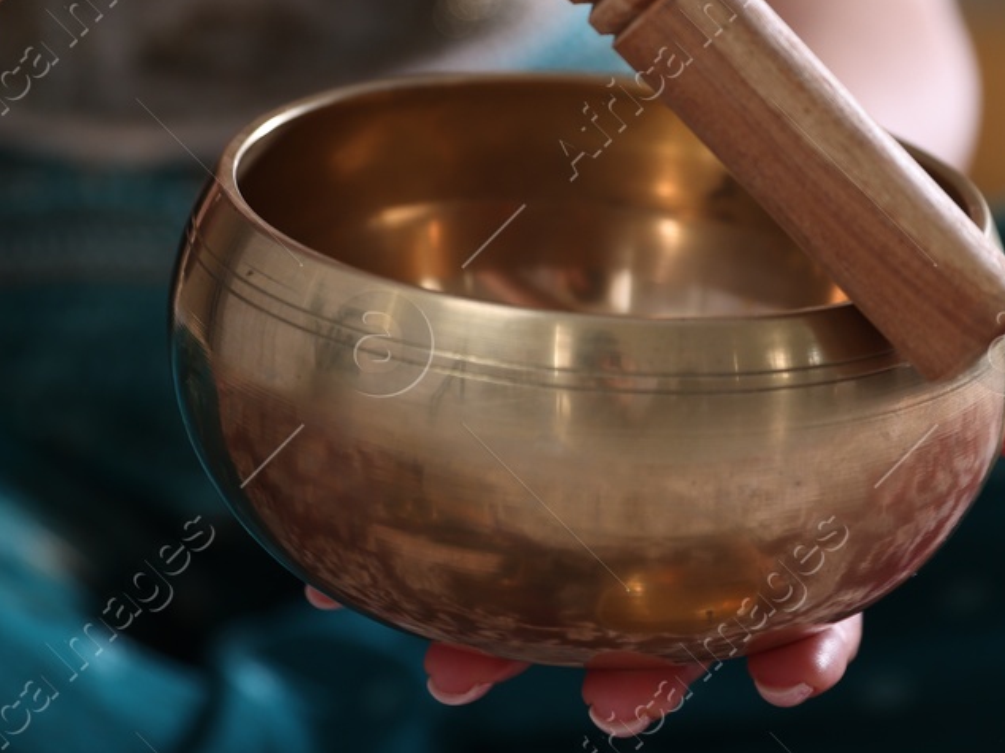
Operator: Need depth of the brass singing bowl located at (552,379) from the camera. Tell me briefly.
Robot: Somewhere near 54.2 cm.
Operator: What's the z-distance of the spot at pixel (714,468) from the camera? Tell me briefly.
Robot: Roughly 54.8 cm.
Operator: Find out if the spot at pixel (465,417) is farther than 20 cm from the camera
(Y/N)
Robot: Y
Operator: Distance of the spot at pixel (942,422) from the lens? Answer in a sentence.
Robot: I'd estimate 56.9 cm.
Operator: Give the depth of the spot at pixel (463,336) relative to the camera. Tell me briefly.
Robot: Close to 54.5 cm.
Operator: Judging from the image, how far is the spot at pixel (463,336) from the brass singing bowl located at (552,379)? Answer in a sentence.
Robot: It comes to 1.4 cm.
